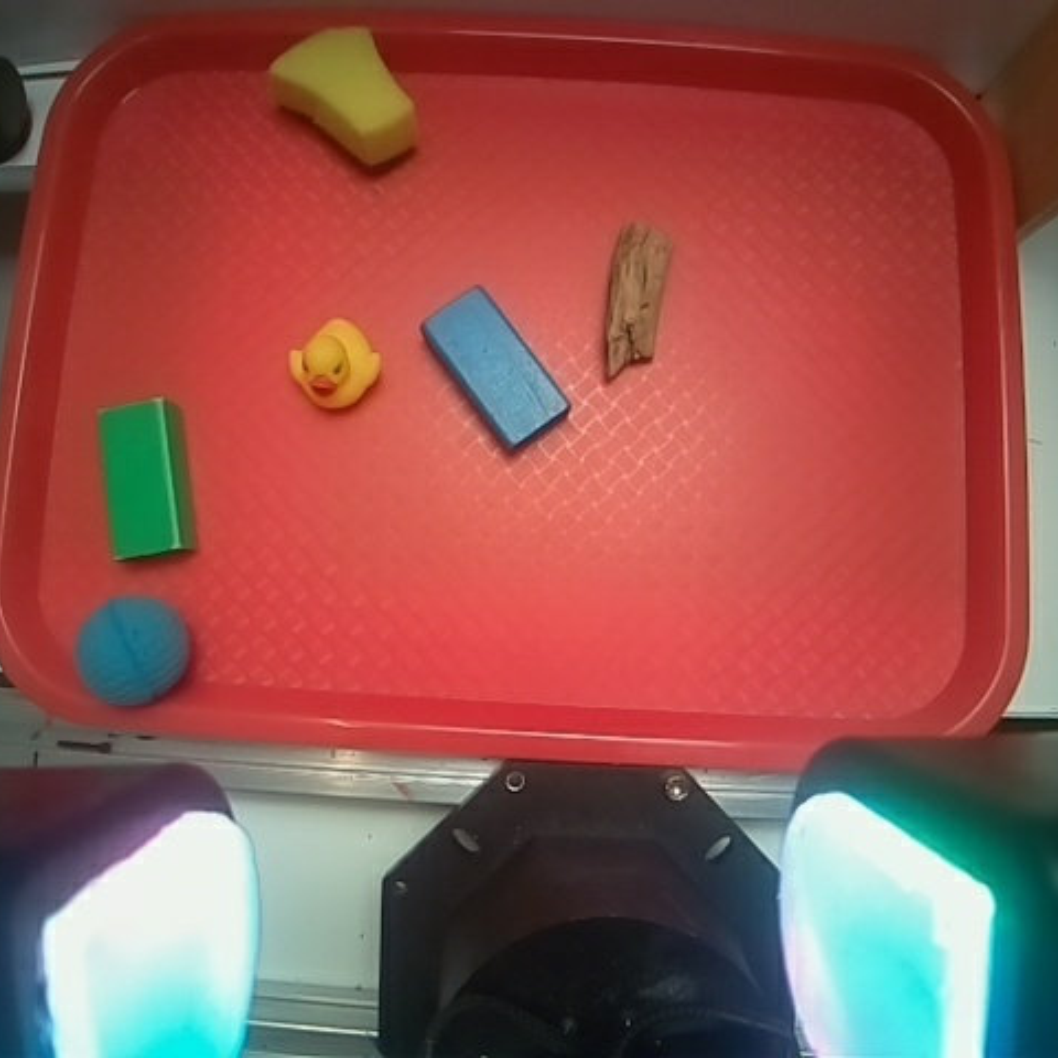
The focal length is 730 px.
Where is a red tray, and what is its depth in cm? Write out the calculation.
Location: (776, 642)
Endpoints: (6, 357), (1020, 421)
Size in pixels = √((1020 - 6)² + (421 - 357)²) = 1016 px
True size ≈ 41.0 cm
Distance = focal length × true size / size in pixels = 730 × 41.0 / 1016 = 29.5 cm
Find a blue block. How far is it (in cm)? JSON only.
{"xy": [494, 364], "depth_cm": 28.1}
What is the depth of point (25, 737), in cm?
28.9
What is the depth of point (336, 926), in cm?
28.1
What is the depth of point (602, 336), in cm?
29.5
